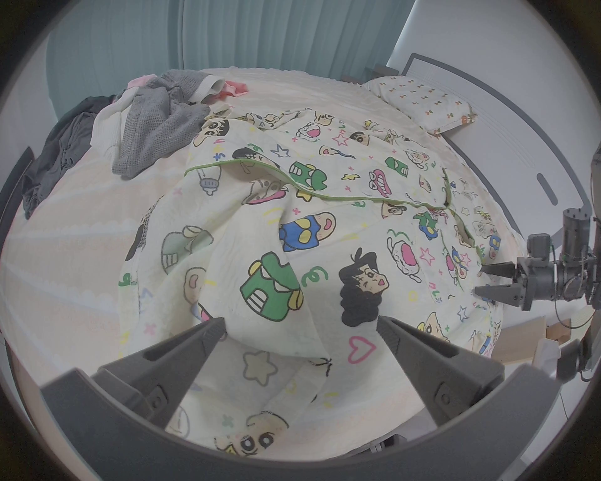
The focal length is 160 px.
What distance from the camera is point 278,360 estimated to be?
0.297 feet

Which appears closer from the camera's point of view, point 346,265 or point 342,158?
point 346,265

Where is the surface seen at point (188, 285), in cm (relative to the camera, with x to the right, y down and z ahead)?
(-7.7, 3.1, 9.7)

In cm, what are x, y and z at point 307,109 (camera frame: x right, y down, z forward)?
(1.4, -25.2, 25.9)

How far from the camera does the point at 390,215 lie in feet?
0.579

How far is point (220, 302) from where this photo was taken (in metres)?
0.099

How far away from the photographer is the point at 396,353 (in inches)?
2.59

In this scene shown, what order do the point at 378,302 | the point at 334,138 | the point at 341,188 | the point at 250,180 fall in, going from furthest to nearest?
the point at 334,138
the point at 341,188
the point at 250,180
the point at 378,302

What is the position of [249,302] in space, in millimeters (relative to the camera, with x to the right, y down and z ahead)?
(-33, 41, 101)

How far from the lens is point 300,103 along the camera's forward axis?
1.074 ft

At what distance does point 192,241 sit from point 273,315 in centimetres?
8.1

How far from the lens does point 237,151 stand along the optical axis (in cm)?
13.5

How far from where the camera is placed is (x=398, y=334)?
0.217 feet

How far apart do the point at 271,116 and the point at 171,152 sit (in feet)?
0.552

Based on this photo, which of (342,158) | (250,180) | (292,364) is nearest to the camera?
(292,364)

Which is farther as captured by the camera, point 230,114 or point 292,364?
point 230,114

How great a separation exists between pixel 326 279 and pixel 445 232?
0.215 m

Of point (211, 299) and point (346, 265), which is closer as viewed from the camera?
point (211, 299)

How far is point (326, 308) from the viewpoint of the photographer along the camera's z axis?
0.114m

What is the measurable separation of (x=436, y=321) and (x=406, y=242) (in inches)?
3.58

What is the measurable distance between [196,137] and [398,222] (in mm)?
253

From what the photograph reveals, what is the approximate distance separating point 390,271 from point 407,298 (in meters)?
0.031

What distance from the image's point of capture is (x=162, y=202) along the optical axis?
10.3cm
